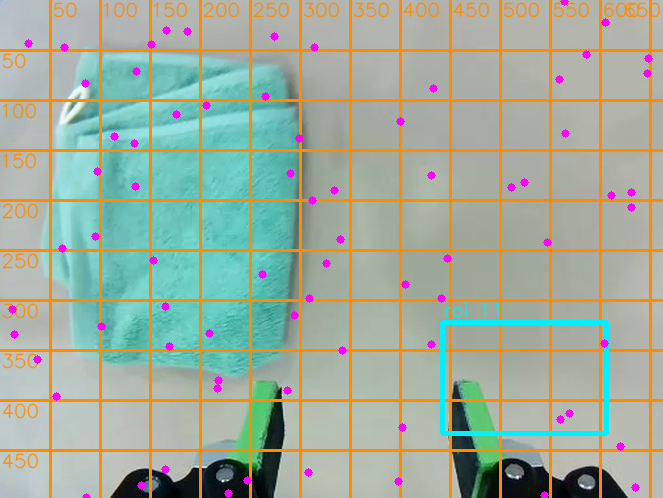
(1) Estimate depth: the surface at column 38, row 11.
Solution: 30.1 cm
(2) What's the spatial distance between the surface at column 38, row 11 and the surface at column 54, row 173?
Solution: 14.1 cm
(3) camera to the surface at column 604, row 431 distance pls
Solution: 28.6 cm
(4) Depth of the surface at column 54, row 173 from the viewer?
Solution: 31.9 cm
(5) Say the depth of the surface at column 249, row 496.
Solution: 9.3 cm
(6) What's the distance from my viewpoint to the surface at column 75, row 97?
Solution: 29.0 cm
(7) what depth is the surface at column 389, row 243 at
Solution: 29.0 cm
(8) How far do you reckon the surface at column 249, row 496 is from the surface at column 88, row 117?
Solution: 28.8 cm
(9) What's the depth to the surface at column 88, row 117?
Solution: 29.1 cm
